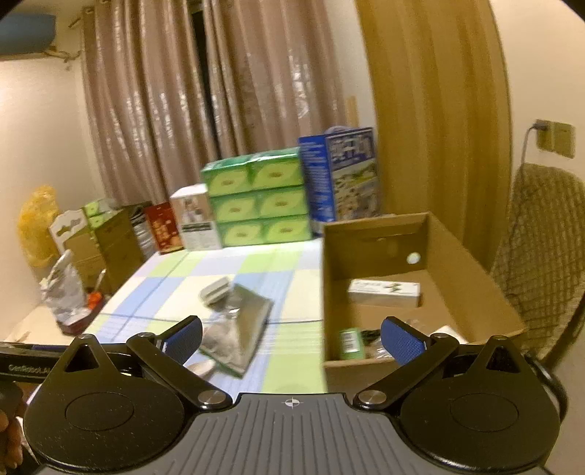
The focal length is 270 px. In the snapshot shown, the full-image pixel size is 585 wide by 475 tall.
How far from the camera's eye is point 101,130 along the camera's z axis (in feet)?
5.151

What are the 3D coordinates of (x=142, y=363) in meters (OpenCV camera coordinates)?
(-0.045, 0.033, 0.069)

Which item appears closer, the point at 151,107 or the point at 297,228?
the point at 297,228

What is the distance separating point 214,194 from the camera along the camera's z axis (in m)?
0.725

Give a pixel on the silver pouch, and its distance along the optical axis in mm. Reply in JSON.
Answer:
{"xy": [238, 329], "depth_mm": 421}

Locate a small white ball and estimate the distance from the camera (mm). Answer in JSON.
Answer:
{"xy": [412, 258], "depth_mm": 532}

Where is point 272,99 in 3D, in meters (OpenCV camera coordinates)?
(-0.116, -0.912, 1.442)

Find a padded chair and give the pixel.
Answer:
(541, 255)

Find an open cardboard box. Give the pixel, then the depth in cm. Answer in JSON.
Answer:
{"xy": [472, 277], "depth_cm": 32.1}

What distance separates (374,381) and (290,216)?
1.821 feet

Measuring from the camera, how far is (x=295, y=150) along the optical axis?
66.0cm

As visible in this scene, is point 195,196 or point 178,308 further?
point 195,196

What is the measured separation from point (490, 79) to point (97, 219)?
2004 millimetres

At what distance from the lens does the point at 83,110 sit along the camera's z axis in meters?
1.480

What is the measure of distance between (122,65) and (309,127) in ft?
4.659

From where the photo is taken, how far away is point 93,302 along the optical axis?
40.98 inches

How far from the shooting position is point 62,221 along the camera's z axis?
4.035 ft

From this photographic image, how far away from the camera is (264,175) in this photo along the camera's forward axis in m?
0.679

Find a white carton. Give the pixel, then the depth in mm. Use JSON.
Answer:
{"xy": [383, 292], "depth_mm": 462}

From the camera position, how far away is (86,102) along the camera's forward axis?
4.690ft

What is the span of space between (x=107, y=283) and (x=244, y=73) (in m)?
1.421

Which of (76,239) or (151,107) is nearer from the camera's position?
(76,239)
